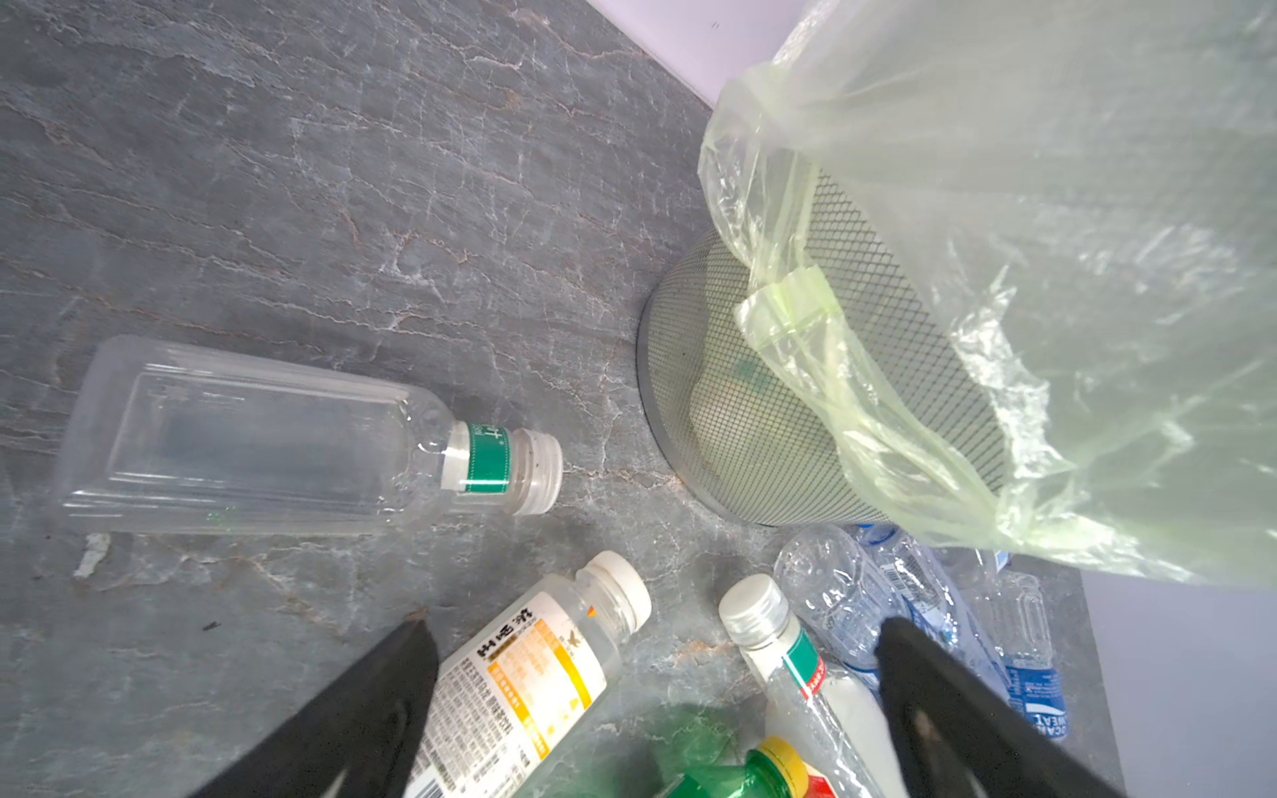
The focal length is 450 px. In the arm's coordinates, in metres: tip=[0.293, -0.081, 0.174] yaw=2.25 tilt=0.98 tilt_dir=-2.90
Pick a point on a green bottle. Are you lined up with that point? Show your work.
Green bottle: at (773, 771)
Spot straight below the gripper: (464, 617)
Error right in the image ≈ 0.162 m
Error up in the image ≈ -0.074 m
Image right, in the arm's axes = (cos(yaw), sin(yaw)) = (cos(2.25), sin(2.25)) = (-0.628, 0.778)
Image up, in the arm's axes = (-sin(yaw), cos(yaw)) = (-0.778, -0.628)
Move = error right * image right + error up * image up = 0.162 * (-0.628, 0.778) + (-0.074) * (-0.778, -0.628) = (-0.044, 0.173) m
Goal = tip + move = (0.293, -0.081) + (-0.044, 0.173) = (0.249, 0.092) m
Distance to move = sqrt((-0.044)^2 + 0.173^2) = 0.179 m
Lined up (within 0.02 m)? 0.179 >= 0.02, so no
